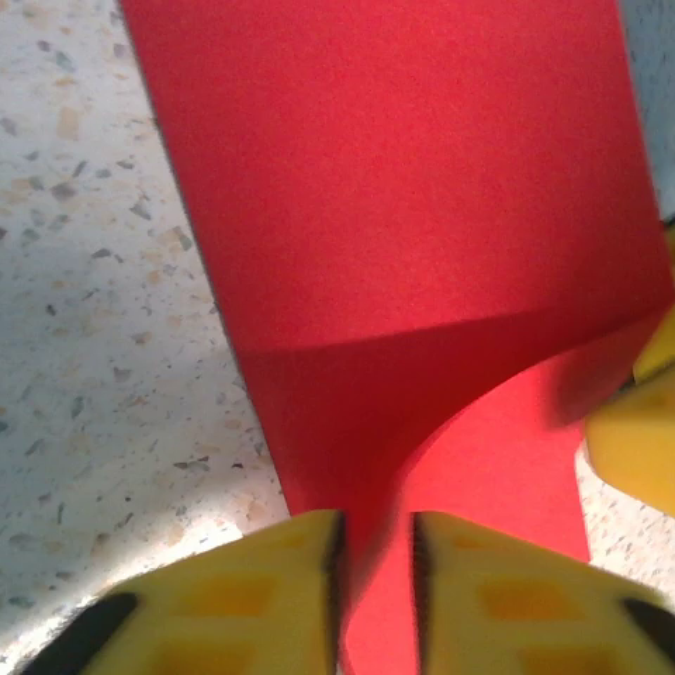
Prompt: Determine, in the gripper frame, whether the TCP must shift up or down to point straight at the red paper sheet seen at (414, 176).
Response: up

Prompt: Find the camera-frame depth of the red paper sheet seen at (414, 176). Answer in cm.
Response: approximately 10.7 cm

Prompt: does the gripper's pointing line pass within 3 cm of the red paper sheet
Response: no

